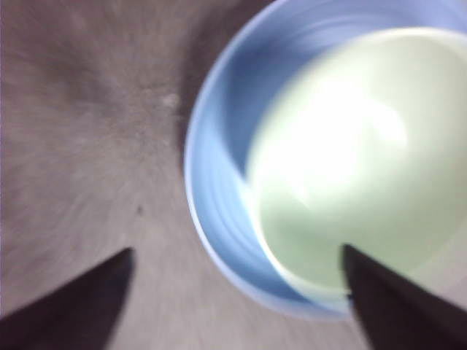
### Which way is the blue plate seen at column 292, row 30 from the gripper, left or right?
right

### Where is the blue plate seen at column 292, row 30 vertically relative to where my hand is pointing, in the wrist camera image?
3.2 inches up

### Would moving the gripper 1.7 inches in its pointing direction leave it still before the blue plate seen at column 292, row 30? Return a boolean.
true

